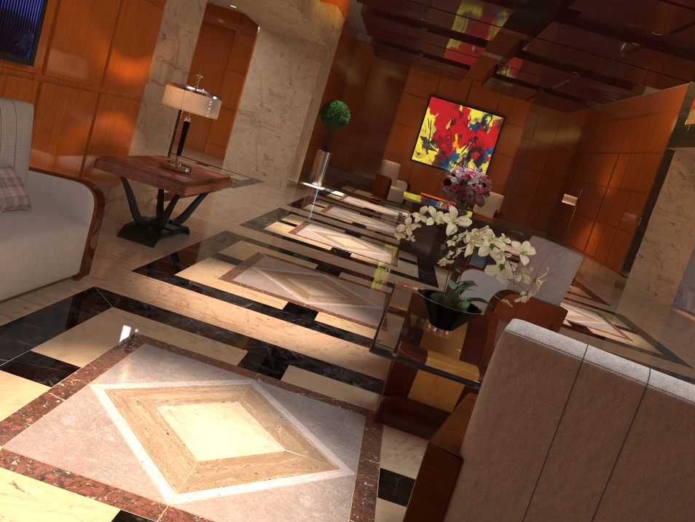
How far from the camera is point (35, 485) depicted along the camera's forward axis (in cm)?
199

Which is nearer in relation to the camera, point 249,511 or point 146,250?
point 249,511

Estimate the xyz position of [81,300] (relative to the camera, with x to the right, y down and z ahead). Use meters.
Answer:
(-1.46, 0.22, 3.56)

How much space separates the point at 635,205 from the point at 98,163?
10.8m

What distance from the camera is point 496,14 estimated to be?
8115 mm

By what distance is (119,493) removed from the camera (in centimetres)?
208

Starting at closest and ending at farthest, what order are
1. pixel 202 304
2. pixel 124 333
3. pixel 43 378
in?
pixel 43 378, pixel 124 333, pixel 202 304

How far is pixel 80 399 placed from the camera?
8.38 feet

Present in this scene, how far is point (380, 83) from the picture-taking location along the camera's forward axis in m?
18.6

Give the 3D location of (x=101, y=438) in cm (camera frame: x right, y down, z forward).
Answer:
(-88, 63, 234)

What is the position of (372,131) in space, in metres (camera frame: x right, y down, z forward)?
(0.74, -3.80, 18.81)

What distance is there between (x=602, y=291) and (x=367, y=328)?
25.4ft

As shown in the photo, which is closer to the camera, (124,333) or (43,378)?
(43,378)

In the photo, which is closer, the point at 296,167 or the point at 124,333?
the point at 124,333

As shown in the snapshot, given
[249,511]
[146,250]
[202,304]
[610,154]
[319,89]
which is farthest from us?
[610,154]

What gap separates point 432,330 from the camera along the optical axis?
10.5ft

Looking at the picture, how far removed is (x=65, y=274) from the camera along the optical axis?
3594mm

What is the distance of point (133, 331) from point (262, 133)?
9.30m

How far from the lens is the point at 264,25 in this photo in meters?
11.6

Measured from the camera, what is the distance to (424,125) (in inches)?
647

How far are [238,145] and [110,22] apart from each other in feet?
25.2

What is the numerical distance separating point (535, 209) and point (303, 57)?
956cm

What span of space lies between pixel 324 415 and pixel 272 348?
76 cm
